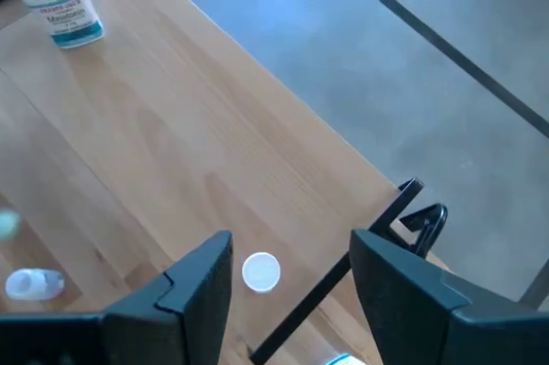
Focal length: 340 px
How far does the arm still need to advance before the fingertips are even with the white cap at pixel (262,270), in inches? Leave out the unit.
3.8
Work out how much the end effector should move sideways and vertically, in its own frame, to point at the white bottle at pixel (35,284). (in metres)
left by 0.257; down by 0.169
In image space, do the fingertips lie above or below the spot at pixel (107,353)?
above
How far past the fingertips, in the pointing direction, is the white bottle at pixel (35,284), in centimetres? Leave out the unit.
19.8
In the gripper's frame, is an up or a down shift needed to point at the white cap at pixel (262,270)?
down
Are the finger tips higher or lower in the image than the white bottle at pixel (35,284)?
higher
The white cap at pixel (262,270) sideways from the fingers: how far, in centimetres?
left by 1.3
